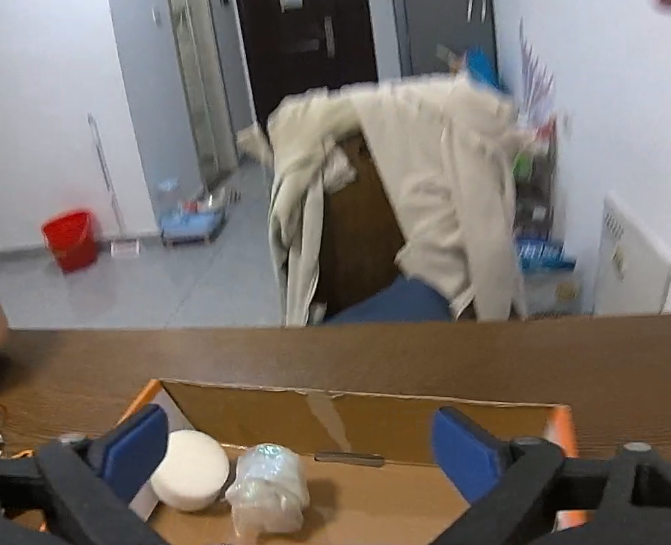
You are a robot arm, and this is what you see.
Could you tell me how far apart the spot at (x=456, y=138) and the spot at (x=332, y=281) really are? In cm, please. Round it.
Looks like 40 cm.
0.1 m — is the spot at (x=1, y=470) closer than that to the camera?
yes
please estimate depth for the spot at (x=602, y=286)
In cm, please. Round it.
About 133 cm.
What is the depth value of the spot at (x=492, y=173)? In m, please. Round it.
The camera is 0.95 m from the spot at (x=492, y=173).
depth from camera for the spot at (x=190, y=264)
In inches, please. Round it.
Somewhere near 103 in.
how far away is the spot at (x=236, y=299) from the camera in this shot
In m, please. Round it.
Looks like 2.22 m.
